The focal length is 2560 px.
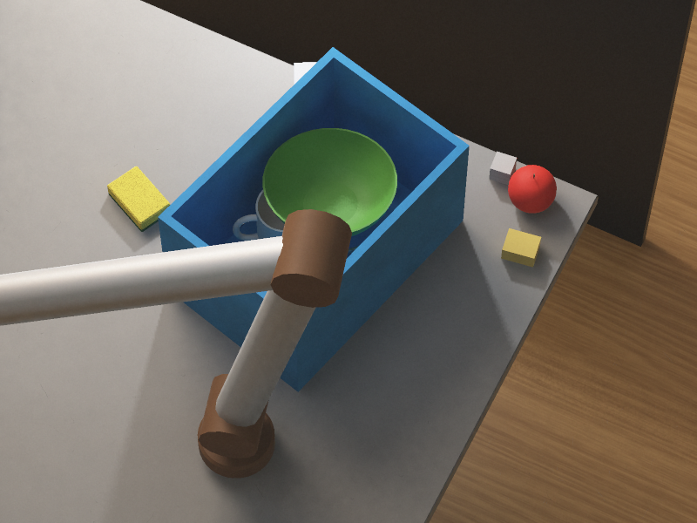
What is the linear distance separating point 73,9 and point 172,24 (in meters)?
0.16

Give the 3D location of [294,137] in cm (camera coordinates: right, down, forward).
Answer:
(-7.9, -18.3, 377.2)

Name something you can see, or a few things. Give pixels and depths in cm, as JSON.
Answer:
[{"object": "bowl", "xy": [331, 177], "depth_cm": 379.7}]

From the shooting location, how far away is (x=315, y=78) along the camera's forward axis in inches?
147.86

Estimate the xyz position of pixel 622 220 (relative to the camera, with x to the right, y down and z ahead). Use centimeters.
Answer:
(48.7, -7.2, 455.0)

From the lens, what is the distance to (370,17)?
14.400 ft

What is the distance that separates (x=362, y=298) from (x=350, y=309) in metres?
0.03

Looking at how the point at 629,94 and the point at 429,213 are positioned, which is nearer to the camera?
the point at 429,213

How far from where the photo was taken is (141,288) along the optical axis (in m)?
3.20

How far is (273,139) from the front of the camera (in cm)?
376.4

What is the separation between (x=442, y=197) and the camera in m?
3.73

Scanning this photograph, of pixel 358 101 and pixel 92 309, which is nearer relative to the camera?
pixel 92 309

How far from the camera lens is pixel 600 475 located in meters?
4.38

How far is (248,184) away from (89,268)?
1.974 ft

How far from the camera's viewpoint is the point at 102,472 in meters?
3.68

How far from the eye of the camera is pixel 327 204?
3769 mm

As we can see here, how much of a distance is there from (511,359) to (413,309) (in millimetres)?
166

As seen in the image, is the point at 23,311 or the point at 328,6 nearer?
the point at 23,311
